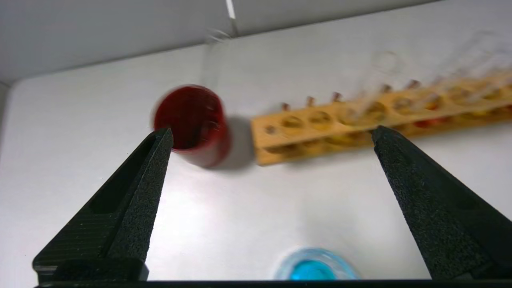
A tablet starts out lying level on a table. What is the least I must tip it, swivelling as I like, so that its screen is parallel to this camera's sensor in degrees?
around 19 degrees

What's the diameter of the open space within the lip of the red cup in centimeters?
around 7.5 centimeters

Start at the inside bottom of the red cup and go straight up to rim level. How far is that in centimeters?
around 8.7 centimeters

